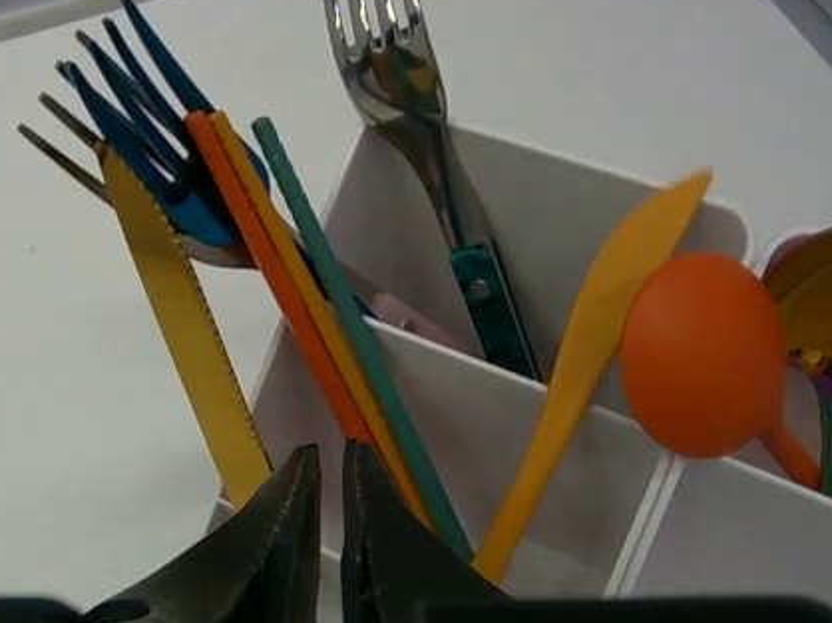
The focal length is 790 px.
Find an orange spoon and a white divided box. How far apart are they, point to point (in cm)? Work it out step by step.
Orange spoon: at (703, 335), depth ≈ 15.2 cm
White divided box: at (637, 520), depth ≈ 16.8 cm
Gap across the image ≈ 4.0 cm
Depth gap = 16.8 − 15.2 = 1.6 cm
Straight-line distance = √(gap across the image² + depth gap²) = √(4.0² + 1.6²) = 4.3 cm
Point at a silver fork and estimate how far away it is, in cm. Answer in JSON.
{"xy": [389, 68], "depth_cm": 18.0}
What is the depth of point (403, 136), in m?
0.192
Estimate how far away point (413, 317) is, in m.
0.209
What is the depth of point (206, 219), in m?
0.172
